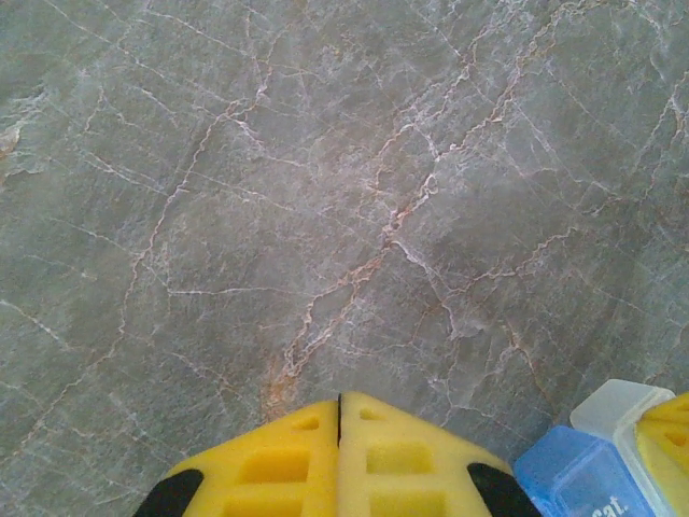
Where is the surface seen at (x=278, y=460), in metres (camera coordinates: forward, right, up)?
(0.065, -0.009, -0.031)

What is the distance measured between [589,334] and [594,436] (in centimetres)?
3.7

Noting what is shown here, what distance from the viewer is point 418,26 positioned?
0.148 metres

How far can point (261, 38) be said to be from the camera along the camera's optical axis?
0.437 ft

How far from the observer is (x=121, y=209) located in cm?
12.0

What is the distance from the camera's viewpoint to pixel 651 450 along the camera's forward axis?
0.438 feet

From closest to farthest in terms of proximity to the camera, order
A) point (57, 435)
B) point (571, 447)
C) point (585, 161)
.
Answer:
1. point (57, 435)
2. point (571, 447)
3. point (585, 161)

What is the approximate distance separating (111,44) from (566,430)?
19.5 centimetres

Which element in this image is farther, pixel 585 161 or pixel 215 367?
pixel 585 161

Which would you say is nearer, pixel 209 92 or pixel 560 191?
pixel 209 92

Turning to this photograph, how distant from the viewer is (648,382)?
0.165 meters

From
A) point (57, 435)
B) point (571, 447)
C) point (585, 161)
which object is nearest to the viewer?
point (57, 435)

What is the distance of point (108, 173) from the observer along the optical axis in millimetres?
120

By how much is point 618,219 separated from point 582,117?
0.042 metres

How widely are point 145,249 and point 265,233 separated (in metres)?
0.035

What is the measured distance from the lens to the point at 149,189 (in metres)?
0.123

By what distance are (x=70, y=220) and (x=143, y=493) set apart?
0.079 m

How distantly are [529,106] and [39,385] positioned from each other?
0.600 feet

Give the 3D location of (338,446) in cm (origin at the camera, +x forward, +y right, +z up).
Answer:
(6.6, 0.0, -2.9)

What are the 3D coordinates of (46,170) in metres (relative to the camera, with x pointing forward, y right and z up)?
(0.116, -0.081, 0.025)

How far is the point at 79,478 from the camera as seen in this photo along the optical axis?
0.114 metres

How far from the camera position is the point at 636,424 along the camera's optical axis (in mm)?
140

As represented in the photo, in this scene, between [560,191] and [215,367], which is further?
[560,191]
